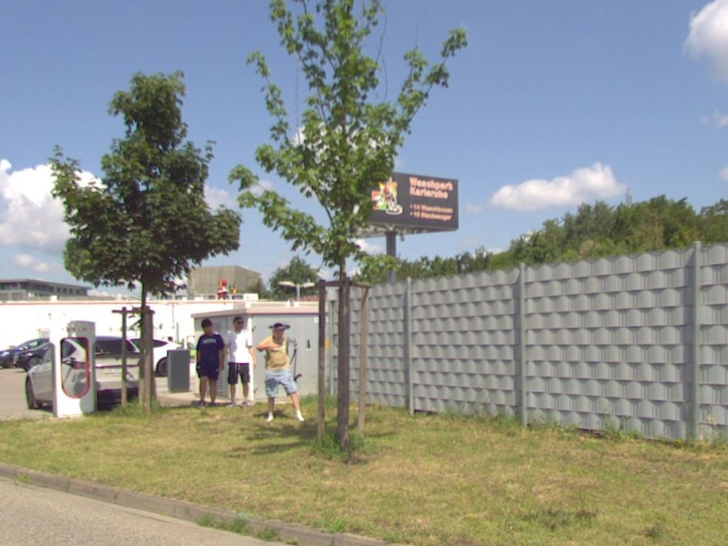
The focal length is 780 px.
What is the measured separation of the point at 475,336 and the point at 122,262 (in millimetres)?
5548

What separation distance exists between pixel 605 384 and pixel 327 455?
11.0 feet

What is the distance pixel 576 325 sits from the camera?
9.55m

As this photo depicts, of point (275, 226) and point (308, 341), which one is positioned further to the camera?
point (308, 341)

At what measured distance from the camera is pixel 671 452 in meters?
7.86

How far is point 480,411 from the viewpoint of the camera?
10972mm

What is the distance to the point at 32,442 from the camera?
11.1 meters

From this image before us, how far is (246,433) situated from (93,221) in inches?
174

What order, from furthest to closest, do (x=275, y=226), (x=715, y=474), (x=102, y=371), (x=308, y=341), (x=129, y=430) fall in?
(x=308, y=341) > (x=102, y=371) > (x=129, y=430) > (x=275, y=226) > (x=715, y=474)

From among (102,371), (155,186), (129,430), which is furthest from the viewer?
(102,371)

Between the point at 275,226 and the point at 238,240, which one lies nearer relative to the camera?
the point at 275,226

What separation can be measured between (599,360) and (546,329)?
35.2 inches

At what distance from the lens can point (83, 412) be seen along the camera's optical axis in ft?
45.4

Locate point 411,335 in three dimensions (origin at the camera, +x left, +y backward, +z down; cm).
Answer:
(-73, -1232, 97)

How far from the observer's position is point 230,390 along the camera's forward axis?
13.9 metres

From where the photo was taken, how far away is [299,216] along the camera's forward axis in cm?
813

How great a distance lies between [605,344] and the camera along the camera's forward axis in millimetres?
9228

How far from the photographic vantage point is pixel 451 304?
11.5m

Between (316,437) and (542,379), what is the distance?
3.15 metres

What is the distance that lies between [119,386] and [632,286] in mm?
8380

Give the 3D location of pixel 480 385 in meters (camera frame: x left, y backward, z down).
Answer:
(-1.64, -11.00, 1.54)

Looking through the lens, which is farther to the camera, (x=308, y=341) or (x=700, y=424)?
(x=308, y=341)

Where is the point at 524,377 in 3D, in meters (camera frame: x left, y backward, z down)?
(-2.08, -10.16, 1.32)
